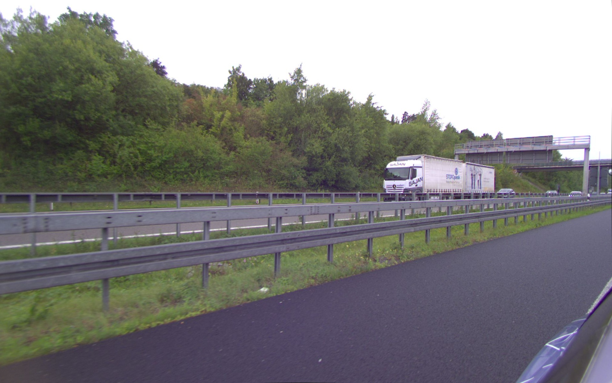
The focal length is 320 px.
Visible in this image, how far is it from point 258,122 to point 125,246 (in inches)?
1266

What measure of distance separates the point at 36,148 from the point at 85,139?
2.97m

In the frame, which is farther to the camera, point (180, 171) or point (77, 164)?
point (180, 171)

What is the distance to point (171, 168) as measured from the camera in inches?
989

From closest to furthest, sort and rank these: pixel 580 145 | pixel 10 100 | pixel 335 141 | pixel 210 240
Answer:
1. pixel 210 240
2. pixel 10 100
3. pixel 335 141
4. pixel 580 145

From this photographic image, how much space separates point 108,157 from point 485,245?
81.7ft

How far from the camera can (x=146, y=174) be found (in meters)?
24.3

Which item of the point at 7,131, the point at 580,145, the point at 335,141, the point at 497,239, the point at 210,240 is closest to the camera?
the point at 210,240

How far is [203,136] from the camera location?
30.1 meters

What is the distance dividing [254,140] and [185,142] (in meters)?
6.69

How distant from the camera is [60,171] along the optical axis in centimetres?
2094

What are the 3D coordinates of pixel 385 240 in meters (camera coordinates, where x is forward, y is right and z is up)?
(10.43, 2.74, -1.67)

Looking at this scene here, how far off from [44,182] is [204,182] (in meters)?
10.3

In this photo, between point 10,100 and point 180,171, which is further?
point 180,171

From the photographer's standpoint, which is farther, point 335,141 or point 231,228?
point 335,141

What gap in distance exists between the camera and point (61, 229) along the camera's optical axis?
349 centimetres

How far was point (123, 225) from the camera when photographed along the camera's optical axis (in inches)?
152

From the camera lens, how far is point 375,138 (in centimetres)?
4523

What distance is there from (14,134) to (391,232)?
1101 inches

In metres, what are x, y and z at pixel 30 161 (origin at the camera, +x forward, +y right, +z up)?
(20.72, -17.77, 1.69)

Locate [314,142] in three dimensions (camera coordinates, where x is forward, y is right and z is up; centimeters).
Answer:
(3461, 139, 474)

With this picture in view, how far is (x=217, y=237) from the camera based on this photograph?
26.4ft

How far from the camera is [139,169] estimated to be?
24.0 m
